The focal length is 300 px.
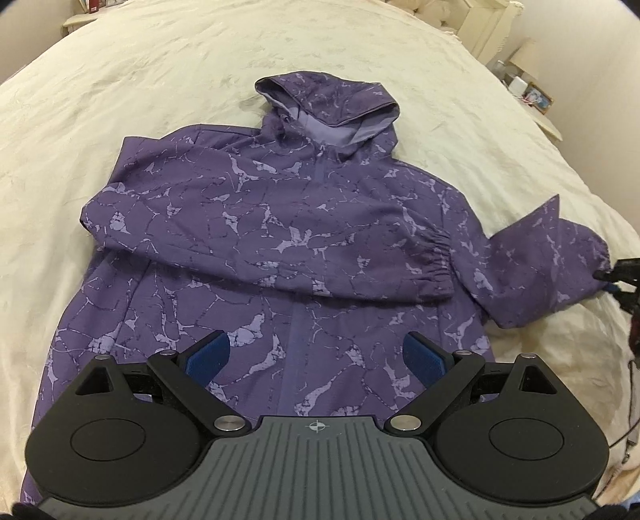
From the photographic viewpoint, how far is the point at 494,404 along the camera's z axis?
6.1 cm

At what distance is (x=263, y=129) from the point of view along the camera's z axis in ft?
1.149

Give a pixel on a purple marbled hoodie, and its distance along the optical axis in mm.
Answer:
(280, 223), 280 mm

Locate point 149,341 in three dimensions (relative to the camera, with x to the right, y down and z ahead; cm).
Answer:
(-12.9, 5.6, 19.7)

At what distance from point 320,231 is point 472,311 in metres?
0.186

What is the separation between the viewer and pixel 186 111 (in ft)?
1.182

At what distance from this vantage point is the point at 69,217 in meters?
0.232

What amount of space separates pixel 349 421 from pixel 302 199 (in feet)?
0.863

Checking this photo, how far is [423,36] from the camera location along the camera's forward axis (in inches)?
33.10

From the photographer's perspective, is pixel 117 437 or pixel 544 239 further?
pixel 544 239

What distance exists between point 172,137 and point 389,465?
38.9 cm

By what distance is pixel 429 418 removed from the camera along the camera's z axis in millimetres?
62

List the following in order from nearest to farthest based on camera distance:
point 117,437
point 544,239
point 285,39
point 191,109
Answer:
point 117,437 → point 544,239 → point 191,109 → point 285,39

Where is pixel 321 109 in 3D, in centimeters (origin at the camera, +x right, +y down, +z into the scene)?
(0.5, -24.8, 41.2)

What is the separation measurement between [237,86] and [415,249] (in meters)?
0.391

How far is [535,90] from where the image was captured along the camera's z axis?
3.564ft

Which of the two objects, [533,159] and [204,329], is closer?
[204,329]

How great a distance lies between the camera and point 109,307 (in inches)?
7.91
